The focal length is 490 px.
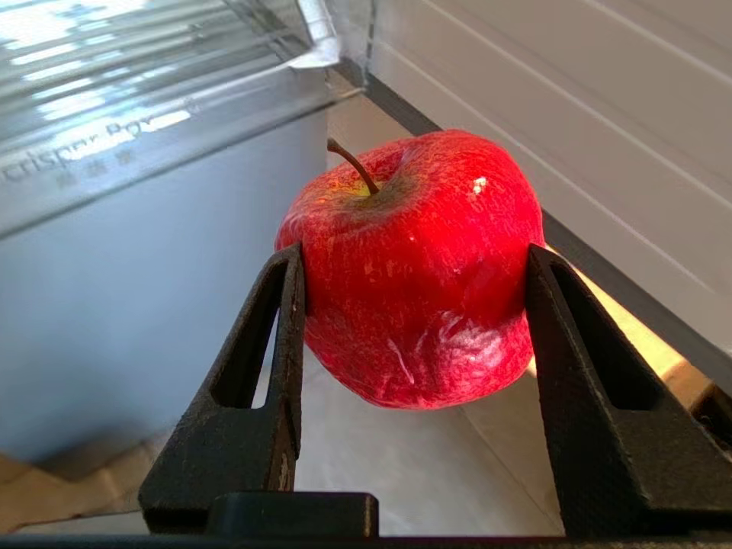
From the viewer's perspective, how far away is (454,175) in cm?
10.8

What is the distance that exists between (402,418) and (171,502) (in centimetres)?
108.7

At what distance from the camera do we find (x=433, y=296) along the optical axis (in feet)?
0.328

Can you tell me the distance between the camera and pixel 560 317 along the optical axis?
0.290 feet

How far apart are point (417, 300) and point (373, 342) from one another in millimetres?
15

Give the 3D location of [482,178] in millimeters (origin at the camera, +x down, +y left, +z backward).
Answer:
(-21, -26, -108)

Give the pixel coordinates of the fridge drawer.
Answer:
[76,160]

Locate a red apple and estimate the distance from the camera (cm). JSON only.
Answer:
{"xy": [419, 306], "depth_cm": 10.1}

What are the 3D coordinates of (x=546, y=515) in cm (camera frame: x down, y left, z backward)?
(51.4, -38.5, -102.8)

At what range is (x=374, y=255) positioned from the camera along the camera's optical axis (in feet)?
0.336

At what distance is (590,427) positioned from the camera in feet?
0.240

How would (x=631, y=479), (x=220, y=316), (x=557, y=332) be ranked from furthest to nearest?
(x=220, y=316), (x=557, y=332), (x=631, y=479)

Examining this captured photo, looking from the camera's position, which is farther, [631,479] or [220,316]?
[220,316]

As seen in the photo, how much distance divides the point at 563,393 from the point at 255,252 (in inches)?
28.97

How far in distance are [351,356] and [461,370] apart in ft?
0.083

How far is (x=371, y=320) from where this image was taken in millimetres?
106

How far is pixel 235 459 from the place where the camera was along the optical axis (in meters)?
0.066

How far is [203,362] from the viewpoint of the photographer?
92.0 centimetres

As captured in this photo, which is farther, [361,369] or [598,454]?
[361,369]
